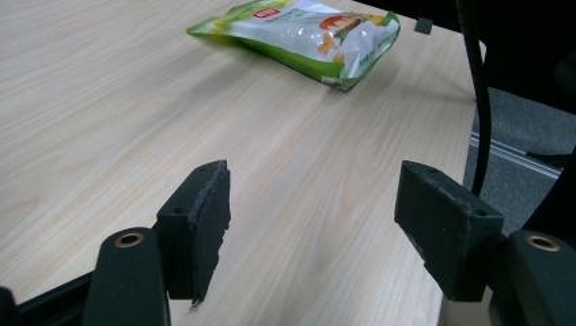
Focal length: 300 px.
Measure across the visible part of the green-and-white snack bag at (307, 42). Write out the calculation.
Physical span ≈ 20.9 cm
Endpoints: (196, 25), (384, 54)
Span in the image = √((384 - 196)² + (54 - 25)²) = 190 px
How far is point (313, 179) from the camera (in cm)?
21.2
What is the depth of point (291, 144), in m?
0.23
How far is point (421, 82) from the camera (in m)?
0.31
